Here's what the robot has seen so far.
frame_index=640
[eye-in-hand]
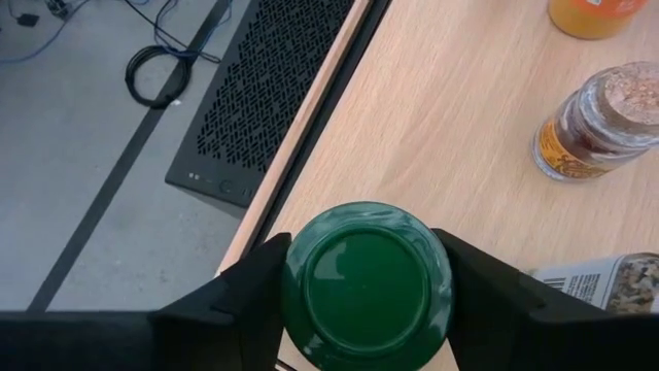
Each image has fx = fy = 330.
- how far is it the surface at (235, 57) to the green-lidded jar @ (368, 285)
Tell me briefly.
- Around 66.7 cm.
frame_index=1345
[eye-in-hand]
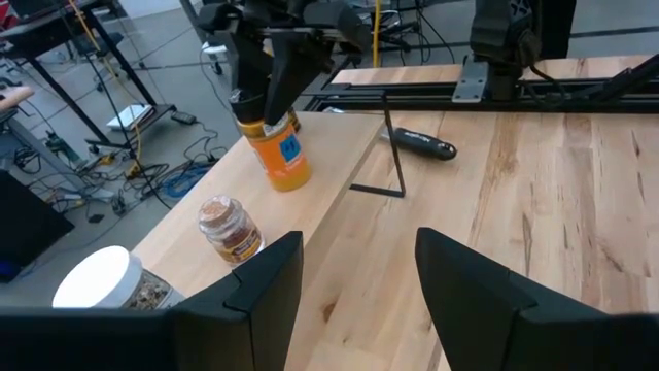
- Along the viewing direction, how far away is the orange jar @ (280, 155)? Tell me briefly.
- 34.1 cm, roughly.
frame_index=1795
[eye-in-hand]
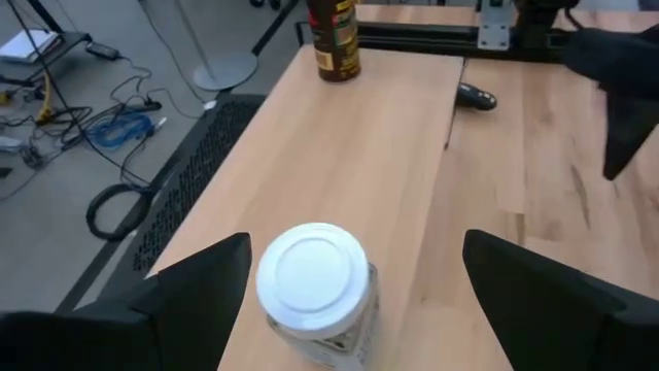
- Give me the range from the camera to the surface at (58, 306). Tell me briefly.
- Close to 123.1 cm.
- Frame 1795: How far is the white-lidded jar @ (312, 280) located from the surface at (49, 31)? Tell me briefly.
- About 303.5 cm.
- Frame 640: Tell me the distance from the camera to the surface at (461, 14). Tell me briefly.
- 22.4 cm.
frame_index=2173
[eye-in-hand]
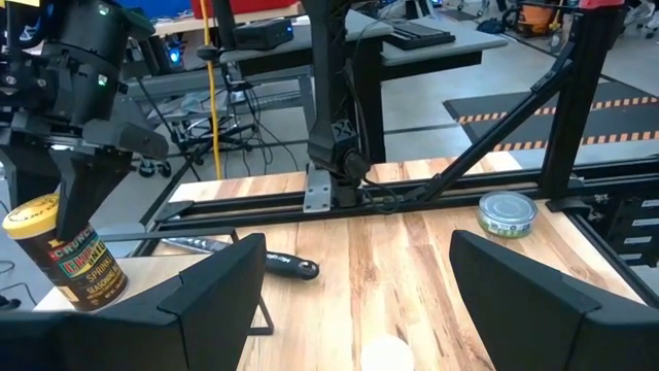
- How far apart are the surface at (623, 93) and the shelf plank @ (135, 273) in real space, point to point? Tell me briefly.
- Around 360.4 cm.
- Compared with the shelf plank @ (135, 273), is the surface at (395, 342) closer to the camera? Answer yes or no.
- no
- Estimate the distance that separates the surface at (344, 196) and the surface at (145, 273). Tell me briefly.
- My estimate is 35.6 cm.
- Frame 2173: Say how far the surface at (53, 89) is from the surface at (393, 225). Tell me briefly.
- Best guess: 49.4 cm.
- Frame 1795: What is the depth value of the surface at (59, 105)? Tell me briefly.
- That's 201.7 cm.
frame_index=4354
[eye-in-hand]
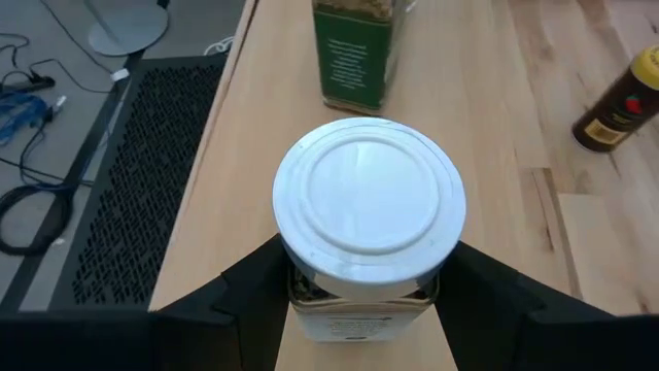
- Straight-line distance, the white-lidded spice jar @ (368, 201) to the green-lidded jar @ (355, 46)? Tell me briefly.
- Roughly 12.7 cm in a straight line.
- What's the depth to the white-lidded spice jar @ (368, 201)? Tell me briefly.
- The camera is 7.7 cm from the white-lidded spice jar @ (368, 201).
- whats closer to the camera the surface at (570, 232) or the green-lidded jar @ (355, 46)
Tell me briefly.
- Closer: the green-lidded jar @ (355, 46)
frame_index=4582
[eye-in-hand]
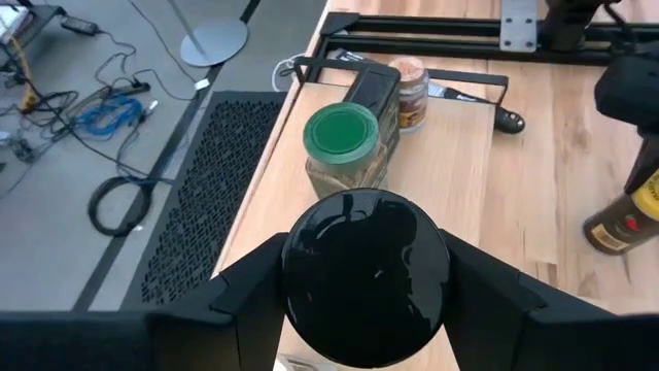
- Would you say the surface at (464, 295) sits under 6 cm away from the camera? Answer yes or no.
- no
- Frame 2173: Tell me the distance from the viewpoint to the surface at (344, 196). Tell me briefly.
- The surface at (344, 196) sits about 62.2 cm away.
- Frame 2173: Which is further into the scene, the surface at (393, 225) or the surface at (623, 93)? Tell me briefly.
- It would be the surface at (623, 93).
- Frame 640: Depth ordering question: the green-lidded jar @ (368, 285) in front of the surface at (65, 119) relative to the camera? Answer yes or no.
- yes
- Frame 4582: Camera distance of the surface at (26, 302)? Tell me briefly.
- 132.0 cm, roughly.
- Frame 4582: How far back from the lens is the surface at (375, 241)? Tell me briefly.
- The surface at (375, 241) sits about 8.5 cm away.
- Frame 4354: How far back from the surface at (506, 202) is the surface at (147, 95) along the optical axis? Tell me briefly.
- Roughly 34.5 cm.
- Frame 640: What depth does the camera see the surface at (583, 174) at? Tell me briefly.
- 17.1 cm or so.
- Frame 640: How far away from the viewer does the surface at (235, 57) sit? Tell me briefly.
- I'd say 65.0 cm.
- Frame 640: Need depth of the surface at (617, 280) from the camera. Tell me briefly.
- Roughly 10.4 cm from the viewpoint.
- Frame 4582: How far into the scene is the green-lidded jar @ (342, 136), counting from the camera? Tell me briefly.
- I'd say 19.4 cm.
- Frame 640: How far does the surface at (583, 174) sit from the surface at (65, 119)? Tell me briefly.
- That's roughly 178.5 cm.
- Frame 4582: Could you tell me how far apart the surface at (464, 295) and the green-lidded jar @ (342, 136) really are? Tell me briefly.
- I'd say 13.0 cm.
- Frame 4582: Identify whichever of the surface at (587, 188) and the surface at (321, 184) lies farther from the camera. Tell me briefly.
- My answer is the surface at (587, 188).
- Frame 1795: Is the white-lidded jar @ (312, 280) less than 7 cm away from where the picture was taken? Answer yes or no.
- no
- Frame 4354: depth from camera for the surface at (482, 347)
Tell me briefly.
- Around 7.2 cm.
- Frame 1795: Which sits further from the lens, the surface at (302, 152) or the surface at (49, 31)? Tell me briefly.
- That's the surface at (49, 31).
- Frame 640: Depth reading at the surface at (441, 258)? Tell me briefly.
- About 8.0 cm from the camera.
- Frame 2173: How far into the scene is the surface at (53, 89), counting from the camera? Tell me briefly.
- Depth: 26.6 cm.
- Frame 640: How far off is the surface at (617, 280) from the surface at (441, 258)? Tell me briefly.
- 6.9 cm
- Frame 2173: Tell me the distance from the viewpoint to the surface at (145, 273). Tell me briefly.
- 35.3 cm from the camera.
